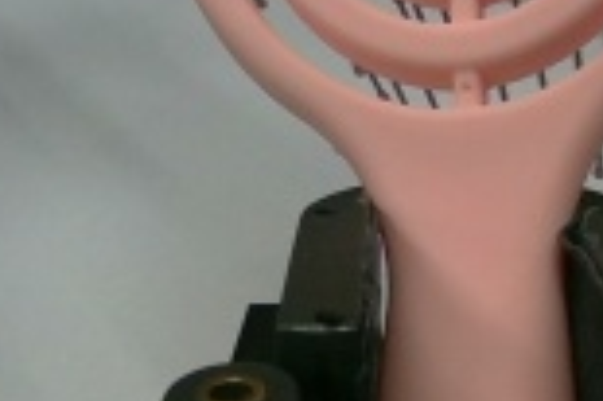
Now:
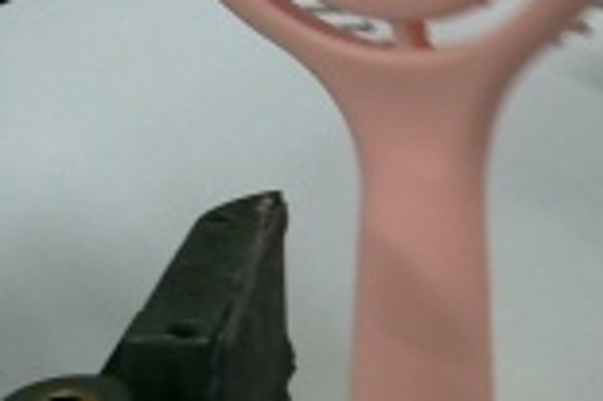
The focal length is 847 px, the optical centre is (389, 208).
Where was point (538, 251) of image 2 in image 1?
hidden
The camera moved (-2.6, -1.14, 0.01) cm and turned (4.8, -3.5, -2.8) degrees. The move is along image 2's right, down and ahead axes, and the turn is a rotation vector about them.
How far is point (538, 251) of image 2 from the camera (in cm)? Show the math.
Match in image 1: hidden, so can't triangulate
Depth by eye ≈ 26.7 cm
